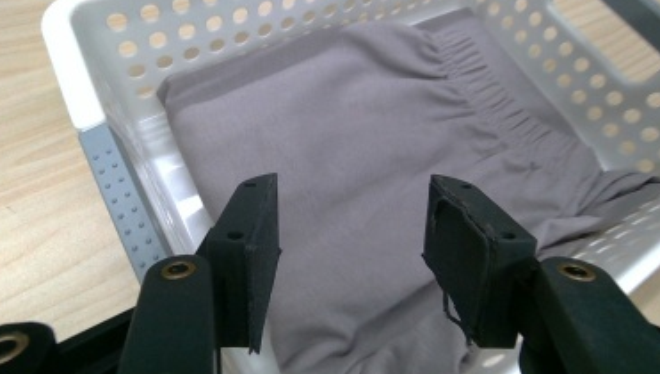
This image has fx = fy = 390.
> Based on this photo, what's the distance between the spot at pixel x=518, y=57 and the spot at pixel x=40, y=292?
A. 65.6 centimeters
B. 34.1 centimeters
B. 34.1 centimeters
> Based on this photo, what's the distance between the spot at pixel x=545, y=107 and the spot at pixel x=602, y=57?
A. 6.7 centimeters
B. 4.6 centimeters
B. 4.6 centimeters
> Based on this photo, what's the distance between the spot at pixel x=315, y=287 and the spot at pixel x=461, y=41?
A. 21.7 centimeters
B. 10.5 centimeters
A. 21.7 centimeters
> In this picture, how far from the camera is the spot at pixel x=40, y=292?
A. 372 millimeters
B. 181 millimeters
B. 181 millimeters
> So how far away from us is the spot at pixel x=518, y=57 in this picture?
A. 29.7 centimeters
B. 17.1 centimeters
A. 29.7 centimeters
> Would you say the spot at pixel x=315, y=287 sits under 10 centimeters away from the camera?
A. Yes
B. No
B. No
